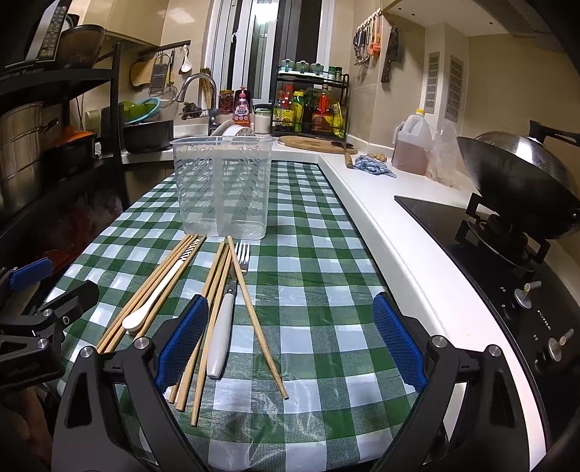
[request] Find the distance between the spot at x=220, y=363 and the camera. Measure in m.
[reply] 0.163
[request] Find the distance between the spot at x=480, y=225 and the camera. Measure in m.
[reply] 0.342
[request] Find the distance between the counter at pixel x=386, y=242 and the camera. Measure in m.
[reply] 0.268
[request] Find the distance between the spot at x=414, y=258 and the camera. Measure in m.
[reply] 0.243
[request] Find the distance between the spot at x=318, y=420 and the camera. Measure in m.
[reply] 0.133
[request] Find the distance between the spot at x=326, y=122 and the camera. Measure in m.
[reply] 1.040
